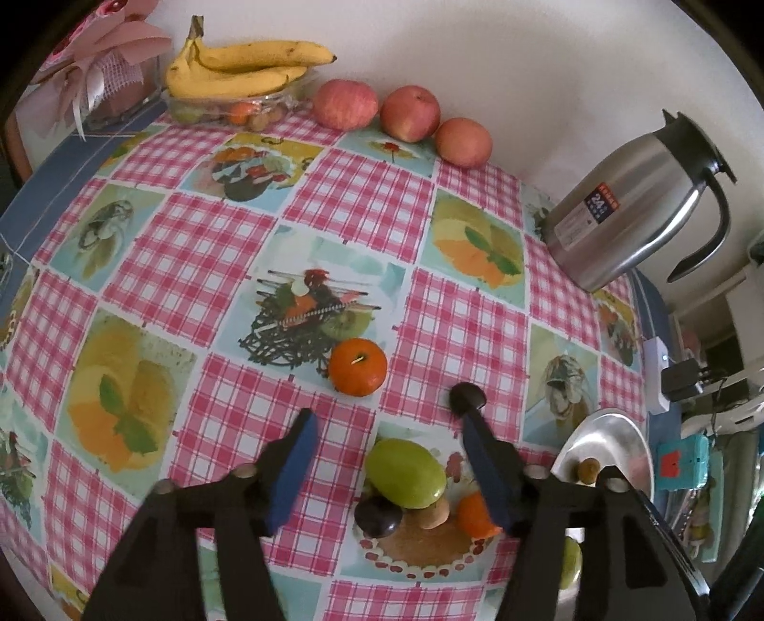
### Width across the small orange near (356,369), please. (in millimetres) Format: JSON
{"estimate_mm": 36}

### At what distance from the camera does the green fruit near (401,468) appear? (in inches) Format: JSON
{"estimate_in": 6.0}

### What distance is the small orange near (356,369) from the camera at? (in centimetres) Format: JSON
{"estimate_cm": 17.2}

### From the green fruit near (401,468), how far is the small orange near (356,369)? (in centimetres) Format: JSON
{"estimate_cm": 6.3}

